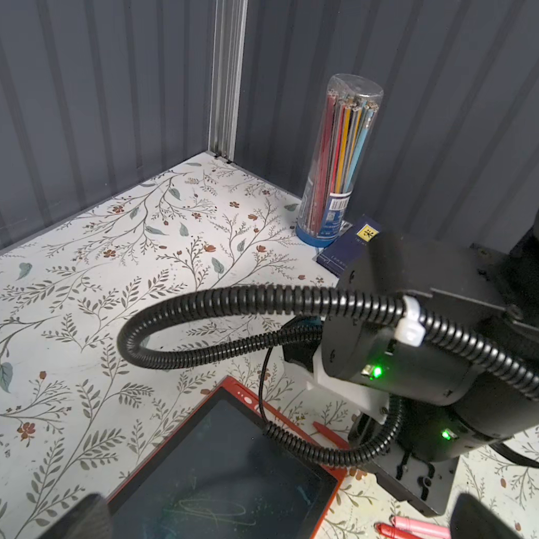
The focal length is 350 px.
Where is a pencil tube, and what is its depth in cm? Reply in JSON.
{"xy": [348, 109], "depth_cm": 41.2}
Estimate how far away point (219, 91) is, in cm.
64.6
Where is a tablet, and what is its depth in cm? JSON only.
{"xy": [220, 509], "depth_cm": 28.0}
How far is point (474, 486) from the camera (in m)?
0.338
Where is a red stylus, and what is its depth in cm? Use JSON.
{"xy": [387, 530], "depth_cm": 29.5}
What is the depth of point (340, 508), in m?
0.301
